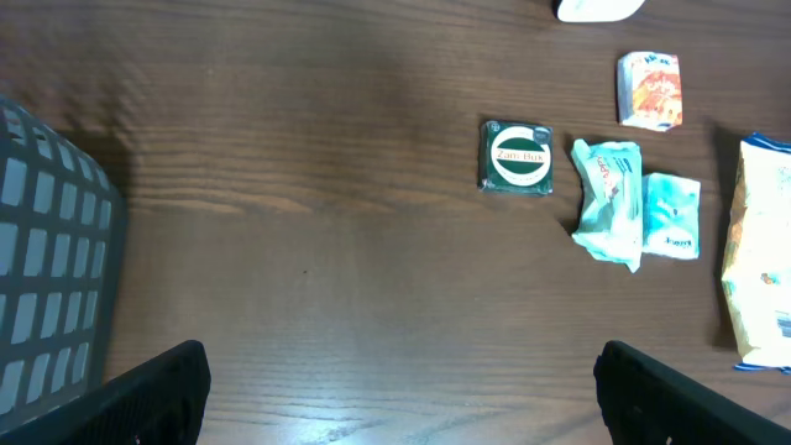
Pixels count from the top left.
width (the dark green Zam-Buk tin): 6 cm
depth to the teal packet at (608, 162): 37 cm
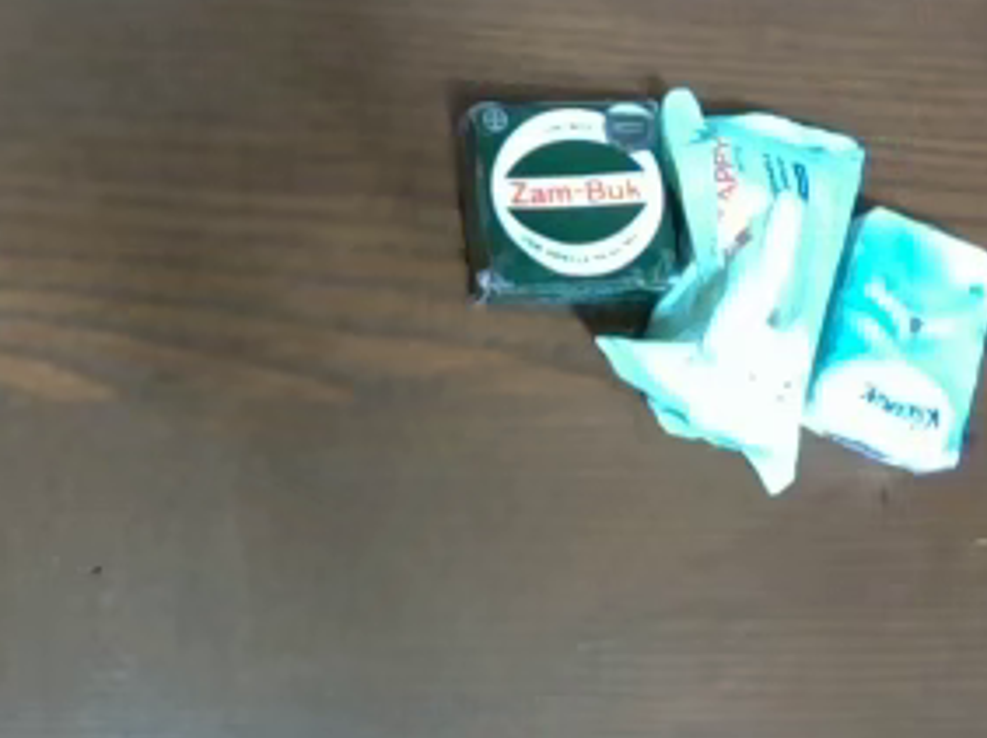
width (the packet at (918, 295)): 5 cm
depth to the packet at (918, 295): 36 cm
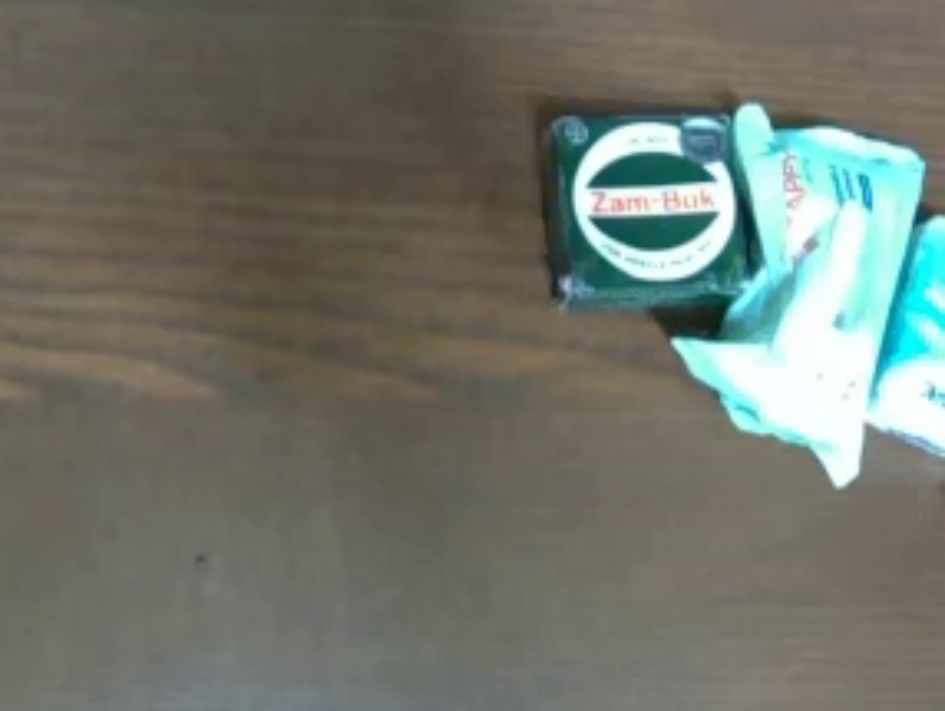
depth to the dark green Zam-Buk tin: 36 cm
